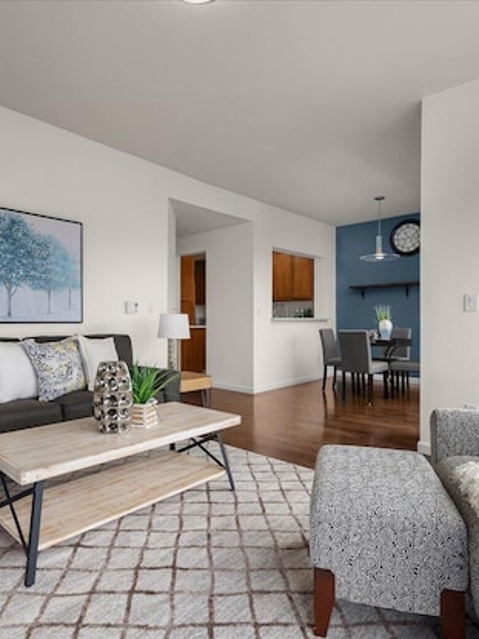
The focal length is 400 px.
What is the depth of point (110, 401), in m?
1.975
